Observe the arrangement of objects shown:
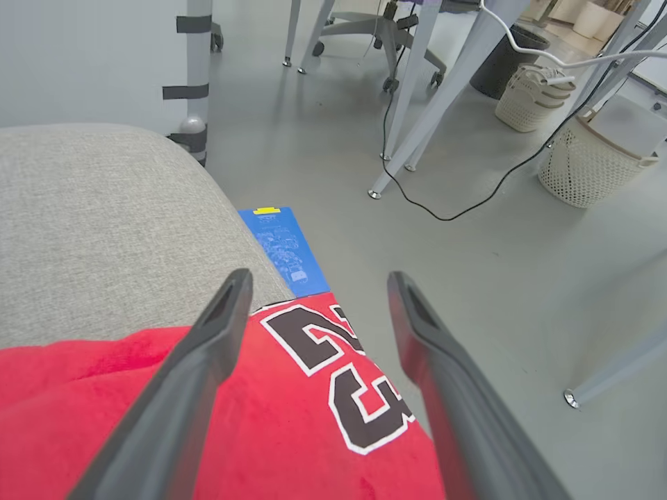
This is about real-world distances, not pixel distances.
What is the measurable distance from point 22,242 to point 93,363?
11.0 cm

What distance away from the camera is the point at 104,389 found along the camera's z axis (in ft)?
0.469

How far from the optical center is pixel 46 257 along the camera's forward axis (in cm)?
20.3

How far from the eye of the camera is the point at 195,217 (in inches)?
10.78

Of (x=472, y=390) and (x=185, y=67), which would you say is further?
(x=185, y=67)

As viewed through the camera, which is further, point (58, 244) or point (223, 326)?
point (58, 244)

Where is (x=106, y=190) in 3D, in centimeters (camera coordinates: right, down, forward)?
(-18.2, -4.8, 26.0)

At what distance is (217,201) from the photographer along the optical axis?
0.973 ft

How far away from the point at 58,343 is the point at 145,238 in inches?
3.73

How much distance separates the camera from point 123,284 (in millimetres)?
211

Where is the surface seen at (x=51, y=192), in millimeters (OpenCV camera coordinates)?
(-213, -44, 239)

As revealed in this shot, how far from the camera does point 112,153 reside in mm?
291

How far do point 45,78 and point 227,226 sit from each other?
1.071 ft

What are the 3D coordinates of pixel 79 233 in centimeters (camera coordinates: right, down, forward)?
(-17.7, -1.1, 22.4)

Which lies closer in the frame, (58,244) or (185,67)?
(58,244)

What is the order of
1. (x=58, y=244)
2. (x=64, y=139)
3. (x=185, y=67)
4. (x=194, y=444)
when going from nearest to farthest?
1. (x=194, y=444)
2. (x=58, y=244)
3. (x=64, y=139)
4. (x=185, y=67)

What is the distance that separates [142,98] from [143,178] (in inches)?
10.31

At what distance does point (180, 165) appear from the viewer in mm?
309

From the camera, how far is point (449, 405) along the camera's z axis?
0.069m

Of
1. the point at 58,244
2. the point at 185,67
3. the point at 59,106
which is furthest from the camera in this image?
the point at 185,67

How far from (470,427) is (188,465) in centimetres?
5.3

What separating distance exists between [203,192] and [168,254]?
79 millimetres

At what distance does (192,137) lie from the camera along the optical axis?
55.9 cm
